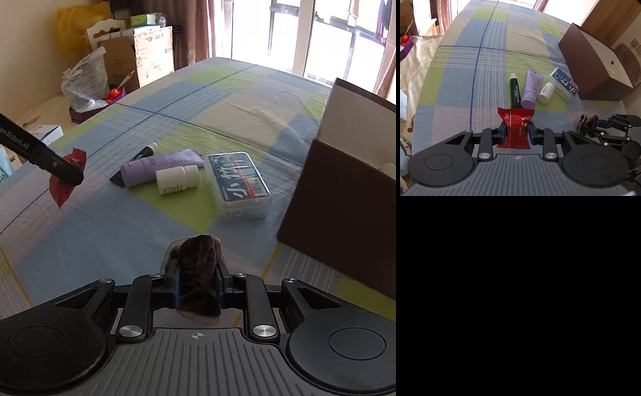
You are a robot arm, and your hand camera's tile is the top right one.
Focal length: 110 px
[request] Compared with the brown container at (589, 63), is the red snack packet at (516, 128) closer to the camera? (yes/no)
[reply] yes
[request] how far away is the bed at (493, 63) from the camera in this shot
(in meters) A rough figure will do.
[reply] The camera is 0.26 meters from the bed at (493, 63).
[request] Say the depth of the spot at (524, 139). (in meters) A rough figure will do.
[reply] I'd say 0.14 meters.
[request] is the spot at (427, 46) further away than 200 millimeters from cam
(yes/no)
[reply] yes
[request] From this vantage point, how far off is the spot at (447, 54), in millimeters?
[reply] 230 millimeters, roughly.
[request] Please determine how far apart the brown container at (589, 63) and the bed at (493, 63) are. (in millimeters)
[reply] That's roughly 258 millimeters.
